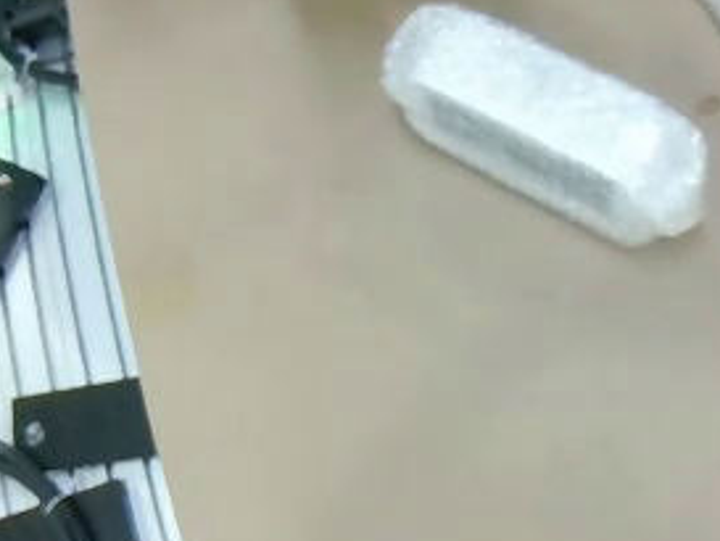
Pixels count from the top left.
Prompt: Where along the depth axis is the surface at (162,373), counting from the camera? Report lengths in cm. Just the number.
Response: 53

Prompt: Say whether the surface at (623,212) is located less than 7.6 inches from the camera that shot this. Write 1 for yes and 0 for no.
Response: 0

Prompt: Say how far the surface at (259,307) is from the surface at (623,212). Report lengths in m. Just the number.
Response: 0.20

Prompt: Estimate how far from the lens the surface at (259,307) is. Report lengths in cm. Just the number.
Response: 53

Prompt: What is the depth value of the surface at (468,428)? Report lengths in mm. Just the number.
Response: 486

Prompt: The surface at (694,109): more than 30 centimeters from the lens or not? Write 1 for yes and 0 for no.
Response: 1

